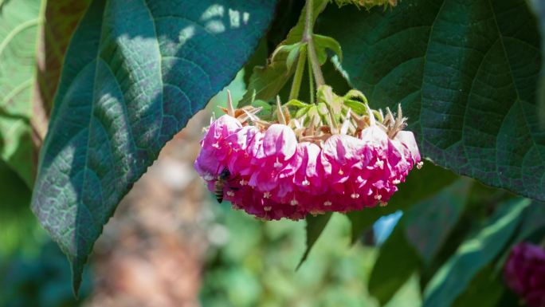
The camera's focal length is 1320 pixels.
Question: If I drew a straight line from the pink flower cluster seen at <303, 169> to the green stem seen at <298, 74>, how long would it be (cm)? Round it. Tell me briefly.
Answer: Roughly 5 centimeters in a straight line.

Question: Longest side of the pink flower cluster seen at <303, 169> — how long (cm)? Round it. Tell me briefly.
Answer: around 9 centimeters

